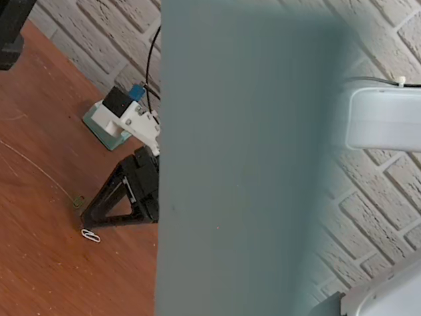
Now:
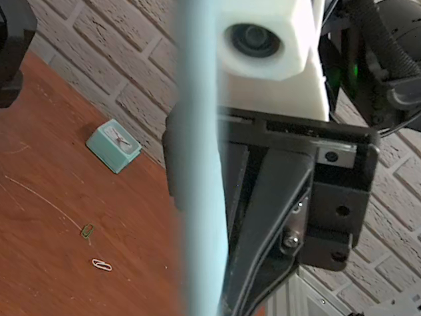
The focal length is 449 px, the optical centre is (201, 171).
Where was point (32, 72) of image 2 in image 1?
[33, 45]
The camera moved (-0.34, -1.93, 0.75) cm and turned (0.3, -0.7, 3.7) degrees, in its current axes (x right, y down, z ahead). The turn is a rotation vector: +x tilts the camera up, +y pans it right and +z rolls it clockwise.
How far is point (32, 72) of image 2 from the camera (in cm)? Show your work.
Match in image 1: (33, 45)
Lens distortion: small, but non-square pixels can throw off triangulation
Depth by eye ≈ 64.3 cm
